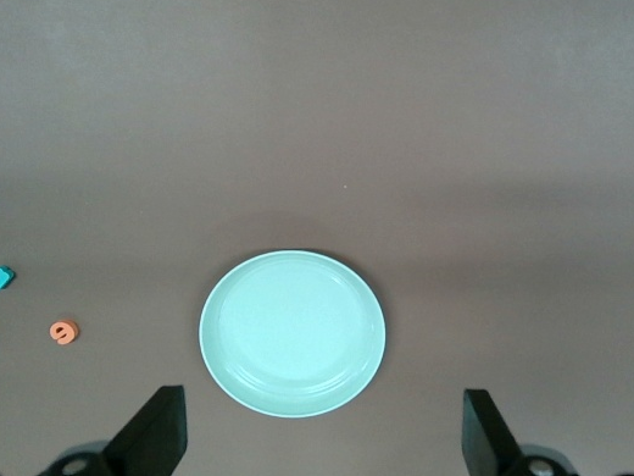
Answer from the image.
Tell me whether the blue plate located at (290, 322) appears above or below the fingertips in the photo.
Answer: Above.
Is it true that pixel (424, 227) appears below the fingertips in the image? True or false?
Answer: False.
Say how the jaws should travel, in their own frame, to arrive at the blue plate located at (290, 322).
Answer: 62 mm to the left, 86 mm down, 349 mm forward.
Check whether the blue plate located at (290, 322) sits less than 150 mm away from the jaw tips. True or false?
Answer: False.
